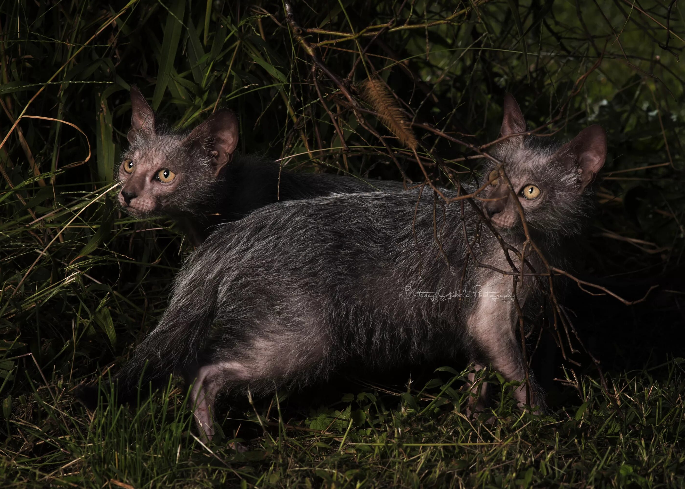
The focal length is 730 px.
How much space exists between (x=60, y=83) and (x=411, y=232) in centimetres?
200

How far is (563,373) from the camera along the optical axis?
151 inches

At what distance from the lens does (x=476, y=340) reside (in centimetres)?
341

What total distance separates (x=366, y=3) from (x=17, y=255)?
2498 millimetres

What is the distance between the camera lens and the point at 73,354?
11.5 ft

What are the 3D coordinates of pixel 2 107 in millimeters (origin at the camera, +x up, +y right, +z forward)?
(742, -1845, 3935)

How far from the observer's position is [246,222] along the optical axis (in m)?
3.53

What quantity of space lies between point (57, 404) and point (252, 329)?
0.94 m

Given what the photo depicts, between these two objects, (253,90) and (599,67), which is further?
(599,67)

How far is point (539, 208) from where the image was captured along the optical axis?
10.6ft

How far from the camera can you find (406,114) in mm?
2720

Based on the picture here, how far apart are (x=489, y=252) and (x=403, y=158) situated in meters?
0.87

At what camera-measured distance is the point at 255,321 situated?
323cm

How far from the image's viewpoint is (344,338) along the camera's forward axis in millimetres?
3343

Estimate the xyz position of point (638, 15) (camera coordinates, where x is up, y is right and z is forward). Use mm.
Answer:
(1666, 2153, 5331)

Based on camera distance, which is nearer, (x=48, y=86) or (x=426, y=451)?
(x=426, y=451)

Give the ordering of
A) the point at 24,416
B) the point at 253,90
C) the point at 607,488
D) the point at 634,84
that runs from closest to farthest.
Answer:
1. the point at 607,488
2. the point at 24,416
3. the point at 253,90
4. the point at 634,84

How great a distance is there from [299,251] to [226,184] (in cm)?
78

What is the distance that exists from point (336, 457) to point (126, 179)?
1.87 meters

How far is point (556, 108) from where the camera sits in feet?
14.3

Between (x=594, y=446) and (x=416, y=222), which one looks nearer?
(x=594, y=446)

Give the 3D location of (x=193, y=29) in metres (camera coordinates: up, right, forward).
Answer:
(1.16, -0.80, 3.92)

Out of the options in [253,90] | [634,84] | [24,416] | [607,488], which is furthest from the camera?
[634,84]
